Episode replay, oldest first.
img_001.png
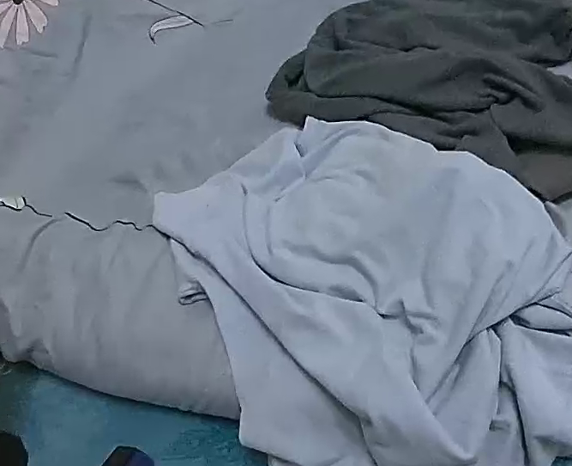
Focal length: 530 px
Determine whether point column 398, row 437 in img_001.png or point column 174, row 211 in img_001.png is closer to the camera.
point column 398, row 437 in img_001.png

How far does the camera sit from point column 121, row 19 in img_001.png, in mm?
682 millimetres

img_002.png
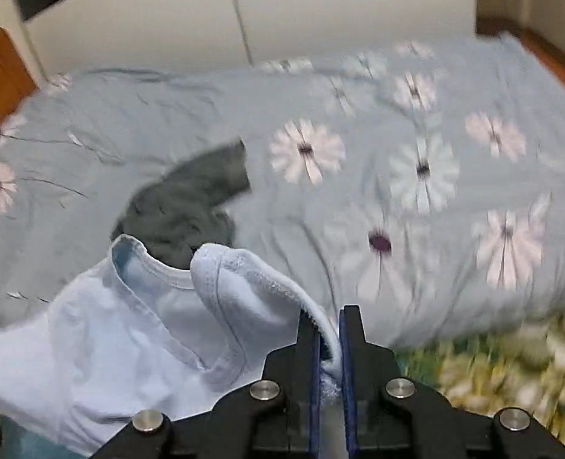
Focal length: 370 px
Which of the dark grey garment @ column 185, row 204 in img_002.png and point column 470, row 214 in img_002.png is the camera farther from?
the dark grey garment @ column 185, row 204 in img_002.png

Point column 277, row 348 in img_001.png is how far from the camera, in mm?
334 millimetres

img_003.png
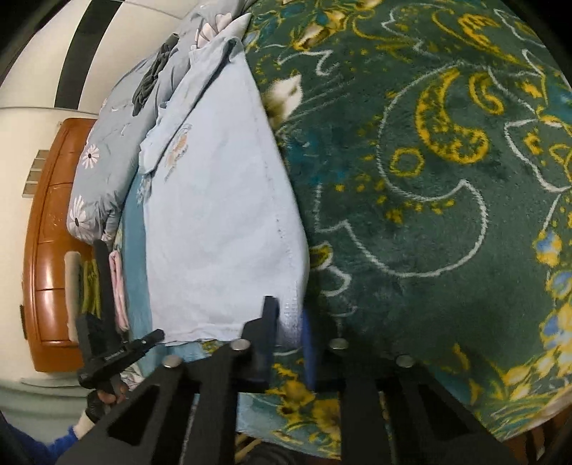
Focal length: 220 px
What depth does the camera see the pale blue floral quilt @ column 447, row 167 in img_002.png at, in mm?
687 millimetres

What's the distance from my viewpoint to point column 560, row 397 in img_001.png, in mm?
247 millimetres

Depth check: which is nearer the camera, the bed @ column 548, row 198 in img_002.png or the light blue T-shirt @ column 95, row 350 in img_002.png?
the light blue T-shirt

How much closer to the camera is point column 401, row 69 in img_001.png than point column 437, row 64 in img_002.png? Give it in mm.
555 millimetres

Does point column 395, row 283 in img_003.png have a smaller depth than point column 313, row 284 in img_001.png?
yes

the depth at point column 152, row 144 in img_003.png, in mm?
381 millimetres

